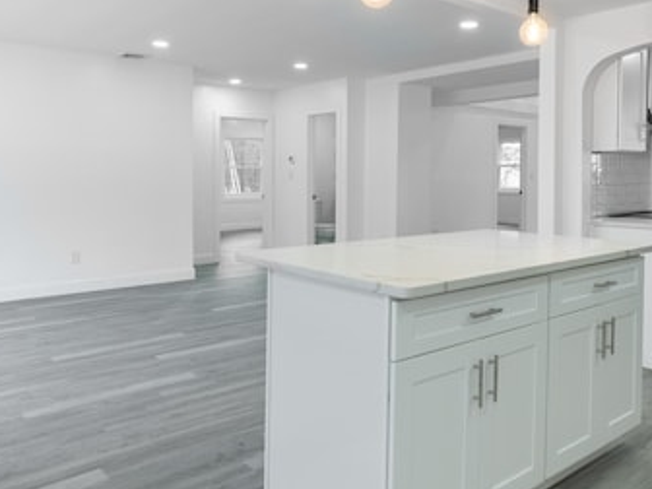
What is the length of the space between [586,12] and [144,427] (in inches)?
143

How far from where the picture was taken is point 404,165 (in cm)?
732

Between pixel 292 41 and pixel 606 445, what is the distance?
4.37 m

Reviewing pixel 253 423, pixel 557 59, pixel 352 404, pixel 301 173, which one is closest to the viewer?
pixel 352 404

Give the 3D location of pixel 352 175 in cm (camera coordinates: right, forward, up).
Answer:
(35, 759, 85)

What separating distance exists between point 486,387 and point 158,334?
3504 millimetres

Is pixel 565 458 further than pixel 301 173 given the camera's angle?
No

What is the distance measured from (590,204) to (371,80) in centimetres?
413

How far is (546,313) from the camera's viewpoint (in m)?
2.15

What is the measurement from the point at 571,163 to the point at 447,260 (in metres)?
2.32

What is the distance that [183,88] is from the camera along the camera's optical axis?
7.19m

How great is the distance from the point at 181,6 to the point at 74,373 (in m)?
2.55

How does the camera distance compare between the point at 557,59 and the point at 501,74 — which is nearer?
the point at 557,59

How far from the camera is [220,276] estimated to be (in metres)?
7.60

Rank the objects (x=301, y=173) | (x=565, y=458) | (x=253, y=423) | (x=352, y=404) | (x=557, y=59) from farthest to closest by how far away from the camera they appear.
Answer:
(x=301, y=173) → (x=557, y=59) → (x=253, y=423) → (x=565, y=458) → (x=352, y=404)

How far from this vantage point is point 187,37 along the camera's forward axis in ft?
18.5

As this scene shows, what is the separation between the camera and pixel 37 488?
9.04ft

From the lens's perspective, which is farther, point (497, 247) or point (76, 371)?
point (76, 371)

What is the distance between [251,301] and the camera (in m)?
6.13

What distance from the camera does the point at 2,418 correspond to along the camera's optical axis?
351 centimetres

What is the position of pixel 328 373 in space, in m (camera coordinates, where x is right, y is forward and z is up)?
(0.02, 2.01, -0.41)

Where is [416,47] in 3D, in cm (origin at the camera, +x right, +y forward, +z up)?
(85, 563, 184)

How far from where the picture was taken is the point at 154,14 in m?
4.86
